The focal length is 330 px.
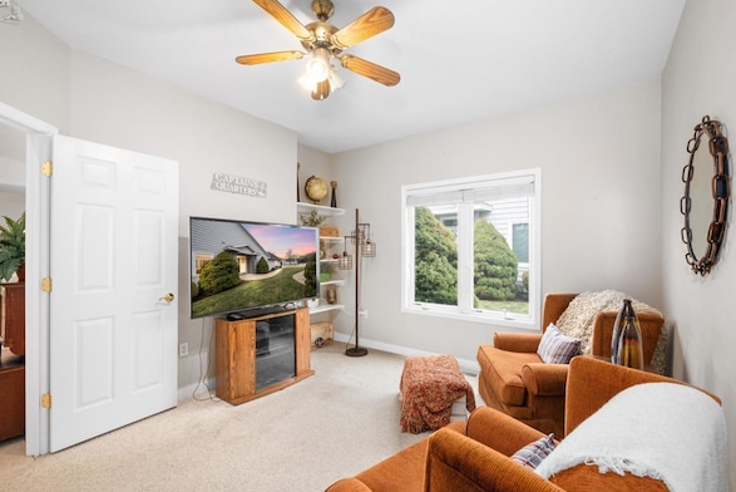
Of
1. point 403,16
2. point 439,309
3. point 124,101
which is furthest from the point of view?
point 439,309

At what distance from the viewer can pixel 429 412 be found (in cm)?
232

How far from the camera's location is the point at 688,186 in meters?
1.68

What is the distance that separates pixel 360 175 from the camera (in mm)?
4467

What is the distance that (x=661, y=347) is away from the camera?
2.02 metres

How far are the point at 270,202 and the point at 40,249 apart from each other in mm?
1902

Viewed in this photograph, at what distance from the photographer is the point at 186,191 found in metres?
3.02

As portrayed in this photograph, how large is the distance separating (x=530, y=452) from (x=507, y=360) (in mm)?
1614

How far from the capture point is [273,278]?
321 centimetres

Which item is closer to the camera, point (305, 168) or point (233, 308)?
point (233, 308)

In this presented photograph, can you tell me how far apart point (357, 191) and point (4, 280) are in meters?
3.32

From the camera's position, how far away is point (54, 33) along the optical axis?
227 cm

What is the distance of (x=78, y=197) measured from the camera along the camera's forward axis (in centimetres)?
225

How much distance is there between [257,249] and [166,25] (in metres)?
1.71

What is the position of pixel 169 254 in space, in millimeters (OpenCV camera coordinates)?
(-1569, 66, 2703)

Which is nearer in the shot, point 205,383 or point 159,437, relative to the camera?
point 159,437

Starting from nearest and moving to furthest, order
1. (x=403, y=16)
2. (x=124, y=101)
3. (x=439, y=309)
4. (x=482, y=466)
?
(x=482, y=466) < (x=403, y=16) < (x=124, y=101) < (x=439, y=309)

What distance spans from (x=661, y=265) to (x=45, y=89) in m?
4.54

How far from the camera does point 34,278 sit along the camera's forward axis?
2118 millimetres

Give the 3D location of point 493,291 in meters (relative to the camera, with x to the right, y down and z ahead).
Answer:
(1.34, 0.49, 3.53)

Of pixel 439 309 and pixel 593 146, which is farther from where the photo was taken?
pixel 439 309

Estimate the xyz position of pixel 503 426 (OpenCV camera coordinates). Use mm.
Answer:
(515, 682, 1246)

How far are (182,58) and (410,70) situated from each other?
1.70 meters
